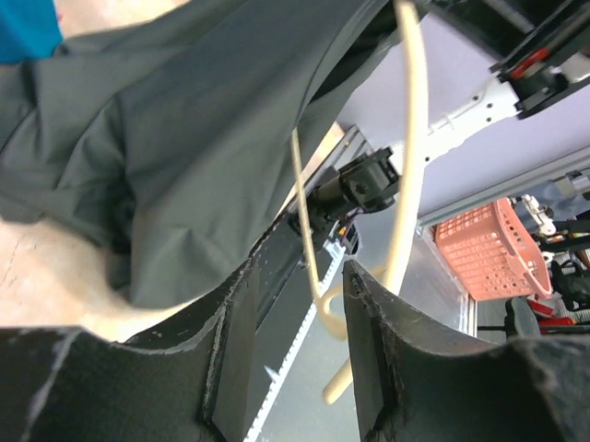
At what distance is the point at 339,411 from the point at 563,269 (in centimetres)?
451.7

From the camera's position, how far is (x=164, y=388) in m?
0.052

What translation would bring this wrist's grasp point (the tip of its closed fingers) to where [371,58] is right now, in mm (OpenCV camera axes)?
(50, -136, 106)

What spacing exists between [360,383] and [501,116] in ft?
1.683

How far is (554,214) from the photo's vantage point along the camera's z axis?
122.8 cm

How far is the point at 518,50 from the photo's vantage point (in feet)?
0.730

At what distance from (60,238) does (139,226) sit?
0.275 ft

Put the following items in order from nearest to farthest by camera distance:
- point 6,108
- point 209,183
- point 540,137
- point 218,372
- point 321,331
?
point 218,372
point 209,183
point 6,108
point 321,331
point 540,137

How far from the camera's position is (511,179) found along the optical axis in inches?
30.71

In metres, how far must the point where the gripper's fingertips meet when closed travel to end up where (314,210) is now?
0.451

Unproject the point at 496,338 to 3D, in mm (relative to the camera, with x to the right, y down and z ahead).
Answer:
(1177, 700, 2135)

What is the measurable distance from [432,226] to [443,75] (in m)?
0.395

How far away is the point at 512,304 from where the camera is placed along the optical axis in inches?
77.22

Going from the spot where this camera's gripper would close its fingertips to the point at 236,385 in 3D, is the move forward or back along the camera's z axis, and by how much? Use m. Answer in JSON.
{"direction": "back", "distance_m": 0.048}

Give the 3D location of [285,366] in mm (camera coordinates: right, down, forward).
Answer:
(-18, 179, 442)

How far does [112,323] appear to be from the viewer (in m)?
0.326

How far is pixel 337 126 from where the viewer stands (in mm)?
798

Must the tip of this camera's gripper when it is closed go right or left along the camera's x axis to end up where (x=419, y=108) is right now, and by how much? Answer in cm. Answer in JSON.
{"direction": "right", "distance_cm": 6.4}

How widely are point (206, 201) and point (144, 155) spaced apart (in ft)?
0.246

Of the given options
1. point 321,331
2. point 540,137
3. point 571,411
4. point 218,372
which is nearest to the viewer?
point 571,411

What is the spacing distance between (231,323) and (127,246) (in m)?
0.299

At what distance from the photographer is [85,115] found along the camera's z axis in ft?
1.114

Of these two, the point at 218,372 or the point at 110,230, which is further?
the point at 110,230

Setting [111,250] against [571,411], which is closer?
[571,411]

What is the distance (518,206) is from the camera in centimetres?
123.0

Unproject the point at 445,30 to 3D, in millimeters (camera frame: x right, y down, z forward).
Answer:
(278, -364, 679)

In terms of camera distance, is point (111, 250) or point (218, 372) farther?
point (111, 250)
